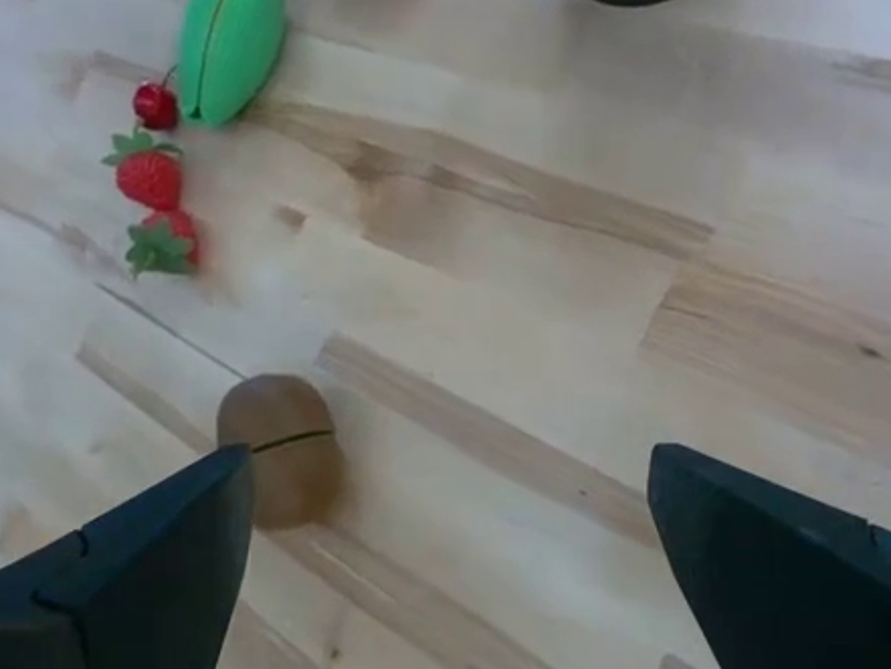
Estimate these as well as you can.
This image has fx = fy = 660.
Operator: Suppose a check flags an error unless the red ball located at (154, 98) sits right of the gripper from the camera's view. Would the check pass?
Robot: no
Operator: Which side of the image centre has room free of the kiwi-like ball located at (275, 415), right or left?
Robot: right
